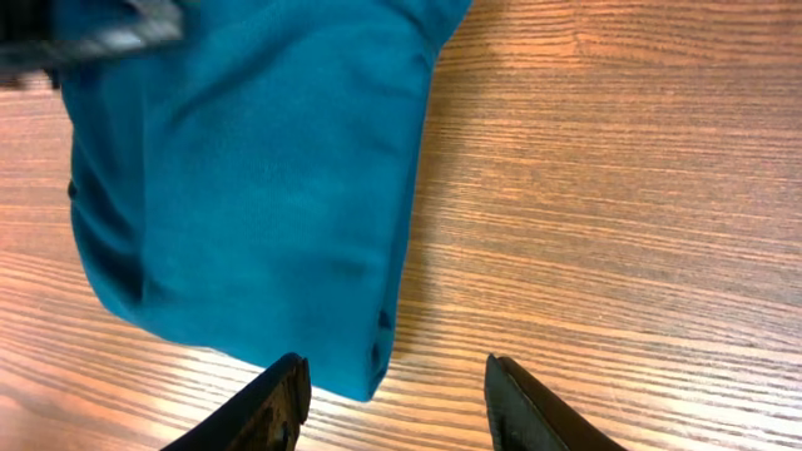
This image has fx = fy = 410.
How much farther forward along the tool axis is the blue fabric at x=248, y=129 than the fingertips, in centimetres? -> Approximately 14.8 cm
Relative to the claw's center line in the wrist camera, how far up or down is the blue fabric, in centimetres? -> 2.7 cm up
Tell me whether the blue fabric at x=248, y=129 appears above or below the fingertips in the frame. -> Above
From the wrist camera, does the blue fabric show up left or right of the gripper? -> Left
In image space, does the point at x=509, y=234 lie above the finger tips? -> Yes
